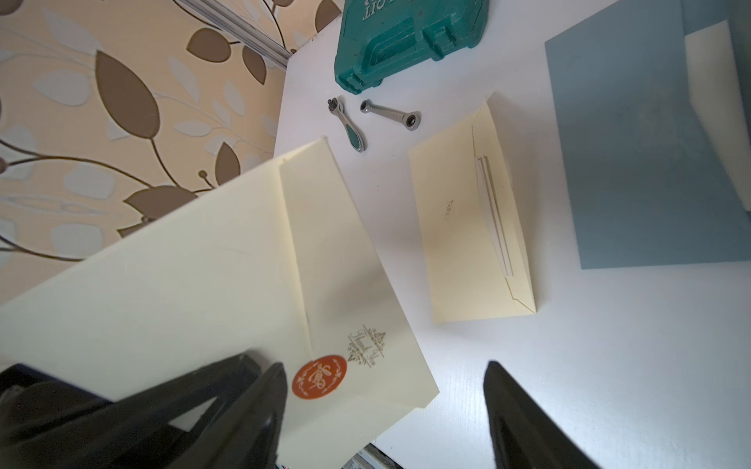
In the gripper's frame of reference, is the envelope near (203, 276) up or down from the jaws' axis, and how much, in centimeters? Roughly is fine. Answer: Up: 2 cm.
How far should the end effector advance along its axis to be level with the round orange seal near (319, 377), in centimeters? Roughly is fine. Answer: 4 cm.
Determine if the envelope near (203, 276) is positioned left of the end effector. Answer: Yes.
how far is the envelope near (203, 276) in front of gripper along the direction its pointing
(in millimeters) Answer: 28 mm.
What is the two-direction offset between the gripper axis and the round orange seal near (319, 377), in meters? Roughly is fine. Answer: Left: 0.04 m, down: 0.06 m.
